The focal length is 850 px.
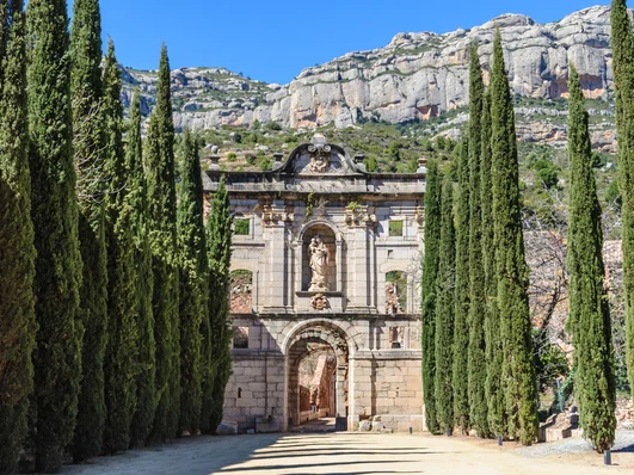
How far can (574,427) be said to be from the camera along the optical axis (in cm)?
2068

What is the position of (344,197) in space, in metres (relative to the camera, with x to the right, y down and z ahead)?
(1.07, -1.56, 33.32)

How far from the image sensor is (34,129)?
1317cm

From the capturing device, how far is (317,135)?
1309 inches

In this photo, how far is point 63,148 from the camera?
13.2 m

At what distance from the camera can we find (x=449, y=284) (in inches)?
1047

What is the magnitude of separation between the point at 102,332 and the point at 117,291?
1622 millimetres

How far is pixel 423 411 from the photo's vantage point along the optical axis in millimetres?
31697

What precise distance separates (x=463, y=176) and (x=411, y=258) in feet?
28.1

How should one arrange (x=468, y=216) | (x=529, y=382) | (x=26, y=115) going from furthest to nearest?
(x=468, y=216) → (x=529, y=382) → (x=26, y=115)

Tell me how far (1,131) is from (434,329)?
20.1 meters

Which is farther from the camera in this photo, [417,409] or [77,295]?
[417,409]

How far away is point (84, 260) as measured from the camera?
48.2ft

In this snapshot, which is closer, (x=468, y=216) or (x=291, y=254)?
(x=468, y=216)

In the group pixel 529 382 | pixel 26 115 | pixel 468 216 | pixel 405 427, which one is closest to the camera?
pixel 26 115

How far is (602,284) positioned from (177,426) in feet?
40.5

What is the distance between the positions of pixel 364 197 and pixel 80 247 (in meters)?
19.6

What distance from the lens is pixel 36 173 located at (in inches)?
510

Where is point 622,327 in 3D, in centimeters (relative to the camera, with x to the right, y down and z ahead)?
(839, 247, 2343)

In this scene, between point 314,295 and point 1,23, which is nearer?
point 1,23

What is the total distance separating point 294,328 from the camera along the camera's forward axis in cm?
3206

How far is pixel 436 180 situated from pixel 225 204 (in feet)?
24.1

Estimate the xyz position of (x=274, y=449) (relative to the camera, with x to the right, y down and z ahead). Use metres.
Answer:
(-0.94, 4.63, 18.60)
